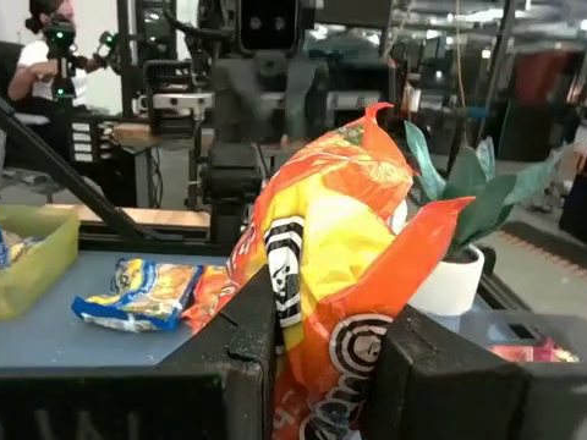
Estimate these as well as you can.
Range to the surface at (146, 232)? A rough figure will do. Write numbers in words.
Fifty-nine centimetres.
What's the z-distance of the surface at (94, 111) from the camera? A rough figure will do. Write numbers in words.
One hundred sixty-one centimetres.
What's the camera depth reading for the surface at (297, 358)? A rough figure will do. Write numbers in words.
Eight centimetres.
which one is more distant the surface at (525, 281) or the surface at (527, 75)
The surface at (527, 75).
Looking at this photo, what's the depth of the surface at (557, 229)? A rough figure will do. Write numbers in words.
Three hundred forty-one centimetres.
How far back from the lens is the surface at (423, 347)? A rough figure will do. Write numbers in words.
Six centimetres.
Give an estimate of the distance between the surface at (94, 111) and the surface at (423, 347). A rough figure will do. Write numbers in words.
One hundred eighty-two centimetres.
